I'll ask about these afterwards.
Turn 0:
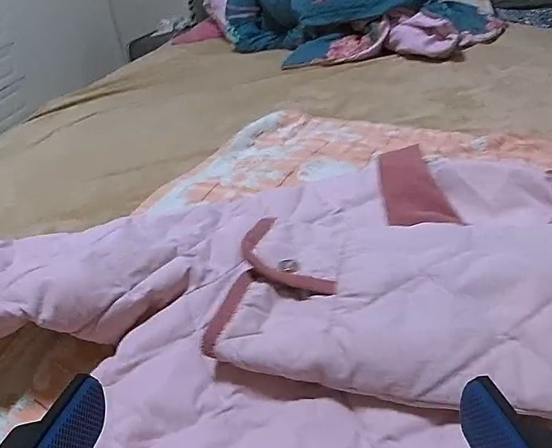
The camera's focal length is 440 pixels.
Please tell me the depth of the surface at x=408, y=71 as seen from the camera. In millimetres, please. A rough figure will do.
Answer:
899 millimetres
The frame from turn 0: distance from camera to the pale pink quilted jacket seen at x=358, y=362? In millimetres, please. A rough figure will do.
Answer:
234 millimetres
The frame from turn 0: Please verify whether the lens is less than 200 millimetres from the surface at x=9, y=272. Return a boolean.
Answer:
False
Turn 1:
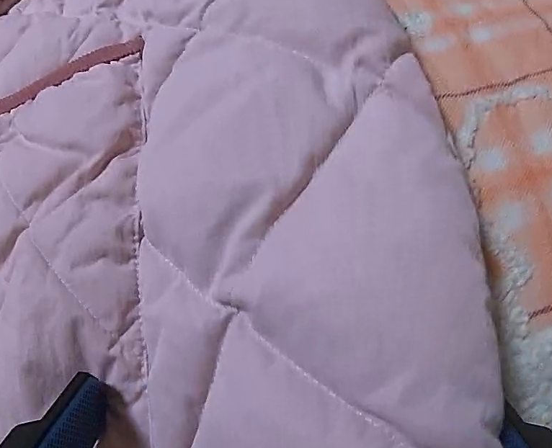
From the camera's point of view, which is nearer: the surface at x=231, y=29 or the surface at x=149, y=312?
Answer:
The surface at x=149, y=312
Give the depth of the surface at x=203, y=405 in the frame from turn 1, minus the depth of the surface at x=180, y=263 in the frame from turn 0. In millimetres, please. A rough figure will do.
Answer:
-258 millimetres
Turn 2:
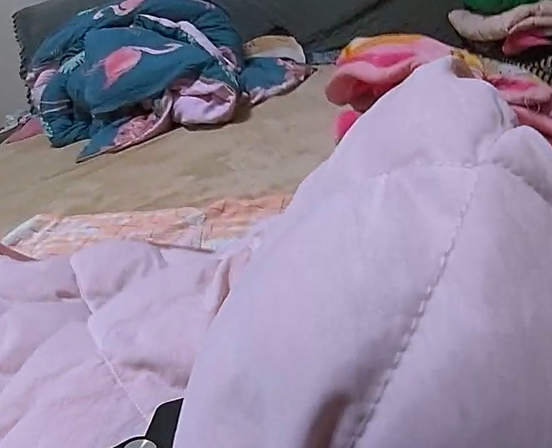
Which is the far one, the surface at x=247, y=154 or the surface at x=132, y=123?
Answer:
The surface at x=132, y=123
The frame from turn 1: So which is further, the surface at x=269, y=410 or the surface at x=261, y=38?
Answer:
The surface at x=261, y=38
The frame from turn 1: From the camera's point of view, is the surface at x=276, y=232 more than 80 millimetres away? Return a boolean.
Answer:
True
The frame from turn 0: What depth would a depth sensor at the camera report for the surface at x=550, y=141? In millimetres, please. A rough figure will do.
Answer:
553 millimetres
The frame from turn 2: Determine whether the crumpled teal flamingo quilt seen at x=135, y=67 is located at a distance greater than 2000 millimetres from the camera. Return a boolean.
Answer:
False
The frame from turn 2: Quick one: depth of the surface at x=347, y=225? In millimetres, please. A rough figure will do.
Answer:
65 millimetres
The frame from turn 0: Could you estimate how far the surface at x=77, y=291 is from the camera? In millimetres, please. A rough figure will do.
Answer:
303 millimetres
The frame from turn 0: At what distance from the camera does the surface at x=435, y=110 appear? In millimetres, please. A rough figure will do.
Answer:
692 millimetres
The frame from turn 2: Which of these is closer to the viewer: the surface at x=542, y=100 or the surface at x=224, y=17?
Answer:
The surface at x=542, y=100
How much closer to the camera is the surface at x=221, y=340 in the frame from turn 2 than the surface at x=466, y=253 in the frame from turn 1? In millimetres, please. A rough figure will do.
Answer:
21 millimetres
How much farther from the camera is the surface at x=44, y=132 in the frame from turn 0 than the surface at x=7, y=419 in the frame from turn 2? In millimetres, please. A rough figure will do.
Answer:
869 millimetres
